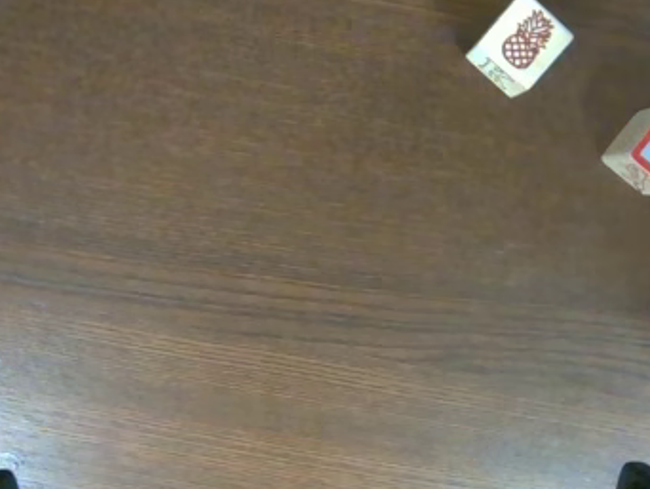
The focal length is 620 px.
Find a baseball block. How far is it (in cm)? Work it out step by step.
Pixel: (525, 40)
Edges: (495, 24), (547, 69)
Size in the image = √((547 - 495)² + (69 - 24)²) = 69 px
Actual size ≈ 3.0 cm
Depth = focal length · actual size / size in the image = 620 · 3.0 / 69 = 27.0 cm
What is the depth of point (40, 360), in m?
0.322
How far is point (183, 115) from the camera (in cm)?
30.2
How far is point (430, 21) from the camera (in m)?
0.294
